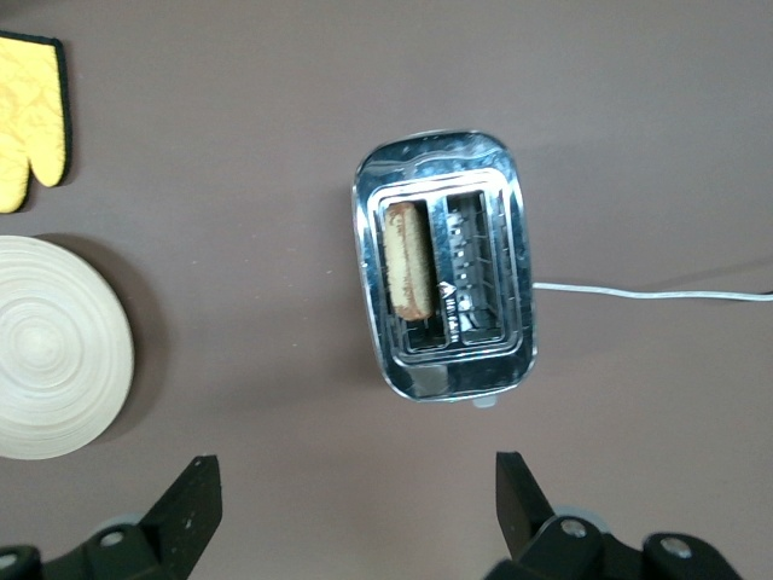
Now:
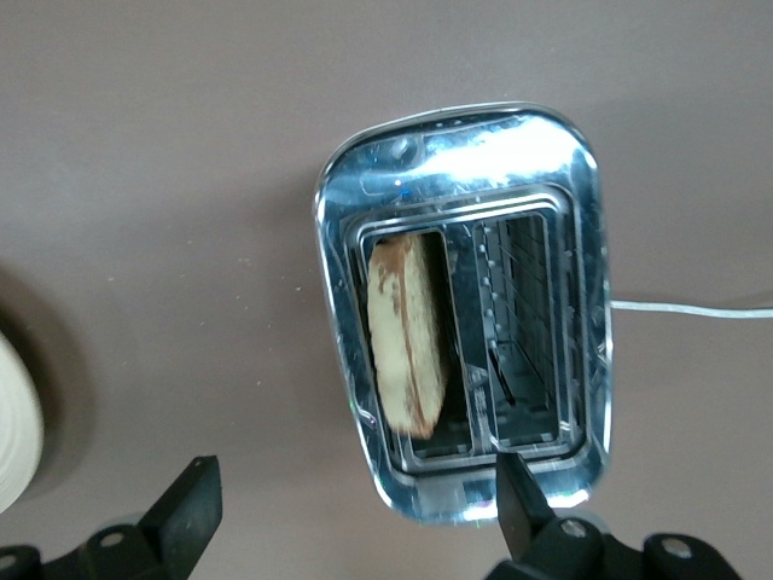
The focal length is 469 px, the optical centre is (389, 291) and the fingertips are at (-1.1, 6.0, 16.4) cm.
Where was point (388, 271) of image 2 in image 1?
[395, 213]
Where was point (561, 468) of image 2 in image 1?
[503, 355]
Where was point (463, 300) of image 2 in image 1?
[439, 241]
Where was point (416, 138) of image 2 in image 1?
[412, 145]
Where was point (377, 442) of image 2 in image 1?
[386, 338]
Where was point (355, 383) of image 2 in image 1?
[373, 293]
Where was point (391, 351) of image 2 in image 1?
[396, 255]
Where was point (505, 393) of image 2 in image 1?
[471, 324]
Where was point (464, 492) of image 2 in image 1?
[443, 376]
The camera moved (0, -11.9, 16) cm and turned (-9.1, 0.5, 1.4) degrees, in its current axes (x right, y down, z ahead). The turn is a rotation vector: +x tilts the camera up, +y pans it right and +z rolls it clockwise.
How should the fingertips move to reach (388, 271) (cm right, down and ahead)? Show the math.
In image 1: (395, 213)
Lens distortion: small
With the camera's turn undone = (395, 213) rotated by (9.1, -0.5, -1.4) degrees = (388, 134)
Shift in y = 134 - 271 = -137 px
Pixels from centre = 134 - 291 = -157 px
Depth = (focal length * move down - pixels from centre * move ahead) / shift = (469 * (-11.9) - (-157) * 16) / (-137) = (-5581.1 - (-2512)) / (-137) = -3069.1 / (-137) = 22.4 cm
Right of the camera = (x - centre x) * depth / focal length = (388 - 389) * 22.4 / 469 = 0.0 cm
Down from the camera = (y - centre y) * depth / focal length = (271 - 291) * 22.4 / 469 = -1.0 cm
From the fingertips = (right, down, depth) - fingertips = (0.0, -1.0, 22.4) - (-1.1, 6.0, 16.4) = (1.1, -7.0, 6.0) cm
Between the fingers? no
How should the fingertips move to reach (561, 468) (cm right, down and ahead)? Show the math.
In image 1: (503, 355)
Lens distortion: small
With the camera's turn undone = (503, 355) rotated by (9.1, -0.5, -1.4) degrees = (498, 277)
Shift in y = 277 - 468 = -191 px
Pixels from centre = 277 - 291 = -14 px
Depth = (focal length * move down - pixels from centre * move ahead) / shift = (469 * (-11.9) - (-14) * 16) / (-191) = (-5581.1 - (-224)) / (-191) = -5357.1 / (-191) = 28.0 cm
Right of the camera = (x - centre x) * depth / focal length = (561 - 389) * 28.0 / 469 = 10.3 cm
Down from the camera = (y - centre y) * depth / focal length = (468 - 291) * 28.0 / 469 = 10.6 cm
From the fingertips = (right, down, depth) - fingertips = (10.3, 10.6, 28.0) - (-1.1, 6.0, 16.4) = (11.4, 4.6, 11.6) cm
Between the fingers? no
